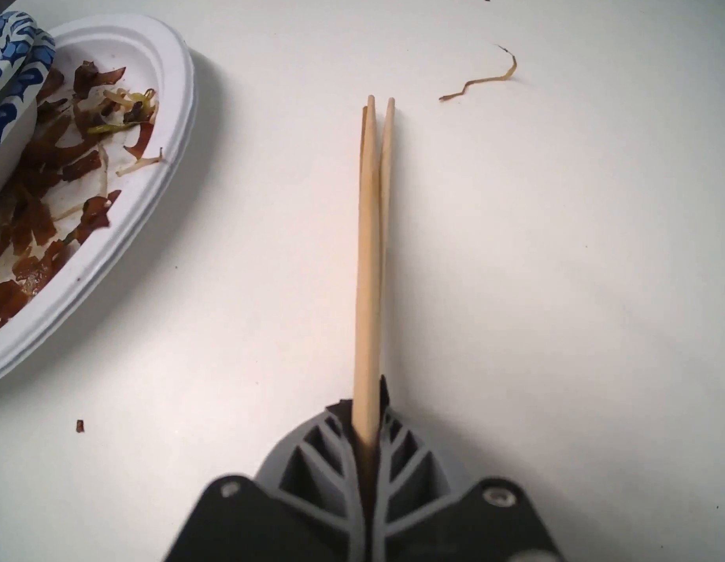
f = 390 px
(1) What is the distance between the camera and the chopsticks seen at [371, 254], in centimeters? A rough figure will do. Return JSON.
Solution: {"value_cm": 13}
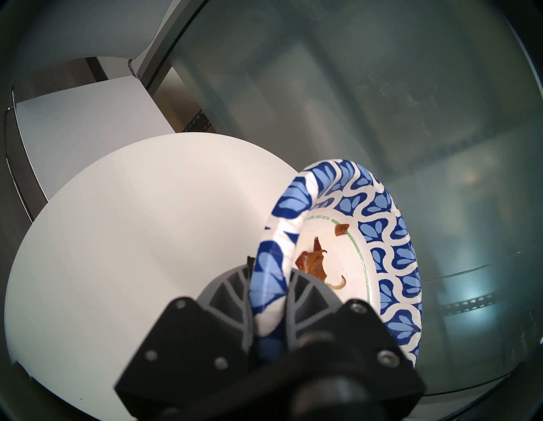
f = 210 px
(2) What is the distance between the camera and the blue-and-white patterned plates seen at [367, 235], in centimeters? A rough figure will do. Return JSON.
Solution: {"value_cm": 19}
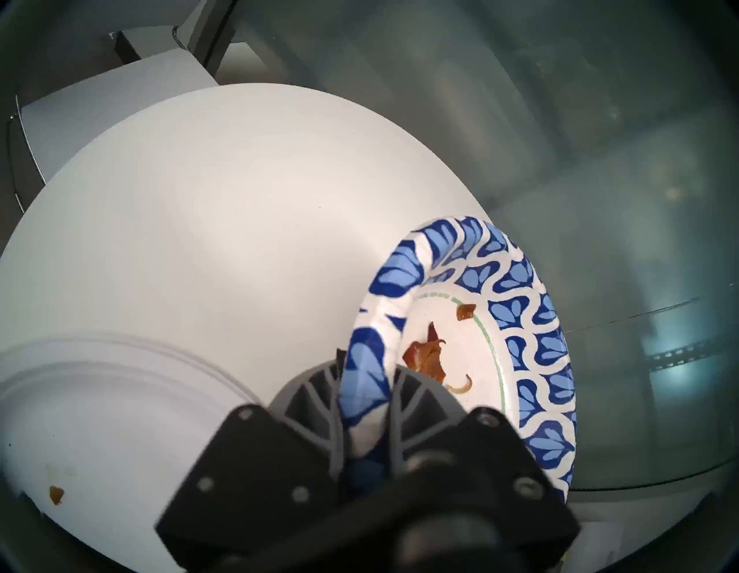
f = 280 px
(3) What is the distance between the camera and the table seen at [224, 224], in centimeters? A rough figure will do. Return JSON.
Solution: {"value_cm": 23}
